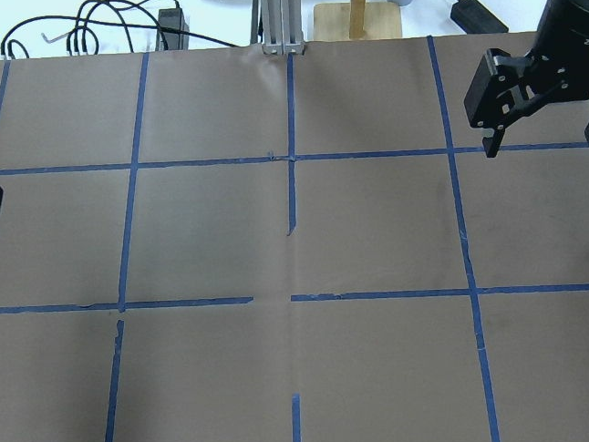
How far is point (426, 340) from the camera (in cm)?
85.0
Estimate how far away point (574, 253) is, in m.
0.89
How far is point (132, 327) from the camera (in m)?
0.88
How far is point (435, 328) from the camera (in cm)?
86.0
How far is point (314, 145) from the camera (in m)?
0.99
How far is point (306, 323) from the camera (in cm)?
86.6
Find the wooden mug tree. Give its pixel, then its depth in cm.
(356, 18), 114.4 cm
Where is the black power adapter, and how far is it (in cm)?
(469, 14), 116.3 cm
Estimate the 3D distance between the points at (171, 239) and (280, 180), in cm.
18.7
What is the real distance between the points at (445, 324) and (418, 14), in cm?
67.0
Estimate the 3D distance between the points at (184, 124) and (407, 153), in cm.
35.7
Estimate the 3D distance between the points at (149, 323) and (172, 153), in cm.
28.8
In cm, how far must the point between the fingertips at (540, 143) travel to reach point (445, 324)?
33.4
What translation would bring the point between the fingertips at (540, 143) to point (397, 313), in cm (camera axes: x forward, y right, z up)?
29.5, -7.3, -15.5
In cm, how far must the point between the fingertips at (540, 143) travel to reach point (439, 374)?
35.0
